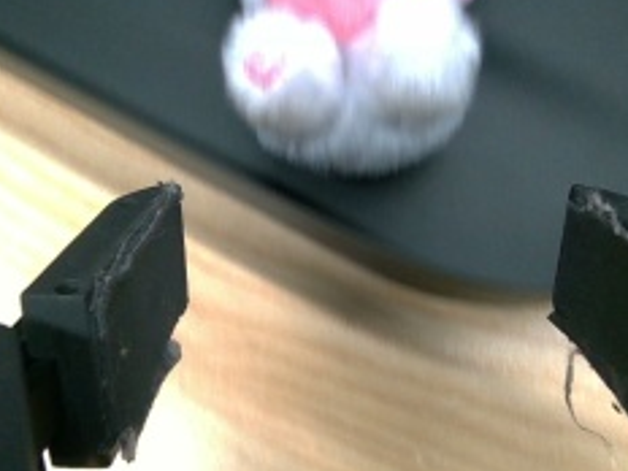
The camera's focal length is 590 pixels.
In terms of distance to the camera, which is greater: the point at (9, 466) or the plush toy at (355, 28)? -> the plush toy at (355, 28)
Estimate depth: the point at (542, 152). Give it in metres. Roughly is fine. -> 0.15 m
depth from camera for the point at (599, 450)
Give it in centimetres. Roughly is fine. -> 14 cm
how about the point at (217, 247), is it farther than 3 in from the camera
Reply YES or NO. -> YES
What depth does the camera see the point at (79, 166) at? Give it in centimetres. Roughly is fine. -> 16 cm
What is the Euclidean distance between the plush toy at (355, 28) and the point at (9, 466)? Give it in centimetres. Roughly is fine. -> 10 cm
